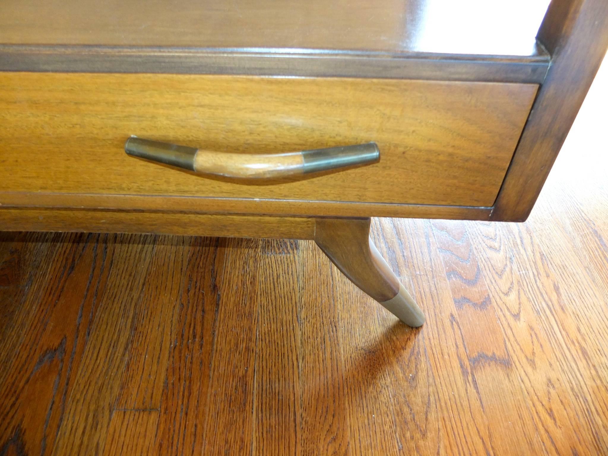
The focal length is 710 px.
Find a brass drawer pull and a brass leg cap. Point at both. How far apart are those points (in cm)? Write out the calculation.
Brass drawer pull: pixel (252, 160), depth ≈ 57.1 cm
Brass leg cap: pixel (405, 308), depth ≈ 85.7 cm
Offset across the image ≈ 22.3 cm
Depth offset = 85.7 - 57.1 = 28.6 cm
Total distance = √(offset across the image² + depth offset²) = √(22.3² + 28.6²) = 36.3 cm
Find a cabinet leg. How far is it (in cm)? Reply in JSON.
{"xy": [365, 266], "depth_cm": 75.7}
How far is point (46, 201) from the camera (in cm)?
64.5
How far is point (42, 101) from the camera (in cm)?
57.8
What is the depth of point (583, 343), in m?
0.895
